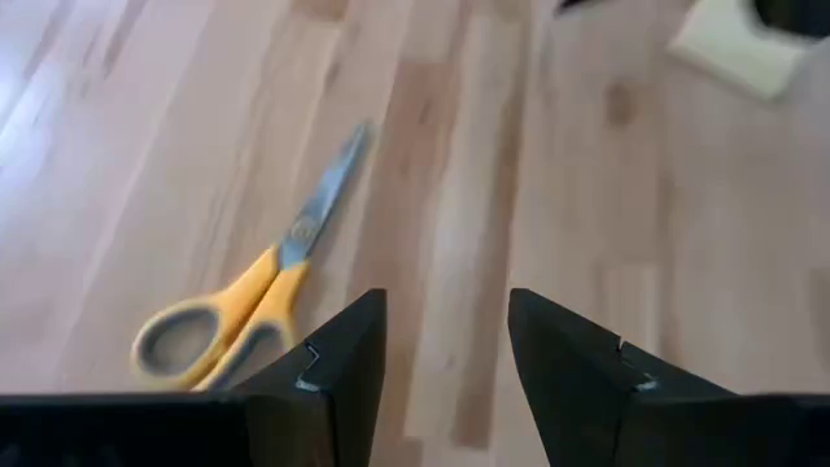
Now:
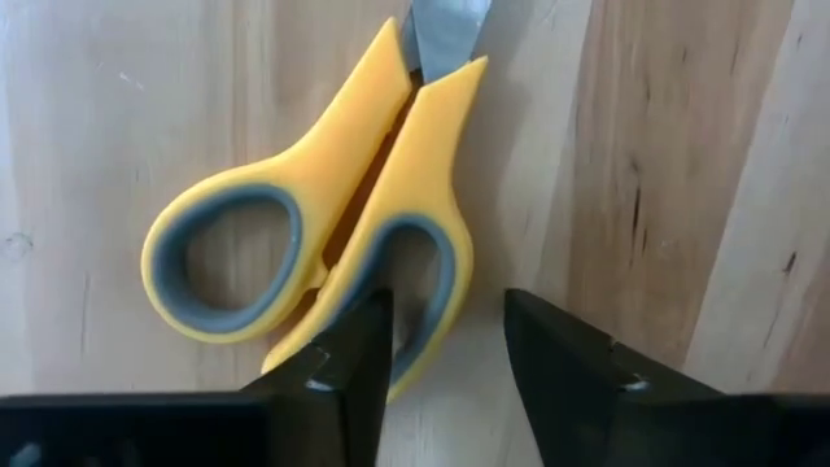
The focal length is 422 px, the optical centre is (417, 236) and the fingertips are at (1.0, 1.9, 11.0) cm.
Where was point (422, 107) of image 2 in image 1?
[278, 282]
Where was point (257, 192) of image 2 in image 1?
[198, 312]
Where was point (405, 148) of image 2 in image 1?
[268, 298]
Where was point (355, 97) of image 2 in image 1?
[253, 272]
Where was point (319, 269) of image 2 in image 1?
[220, 350]
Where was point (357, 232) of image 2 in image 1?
[243, 330]
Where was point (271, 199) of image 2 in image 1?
[206, 313]
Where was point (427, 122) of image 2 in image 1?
[279, 288]
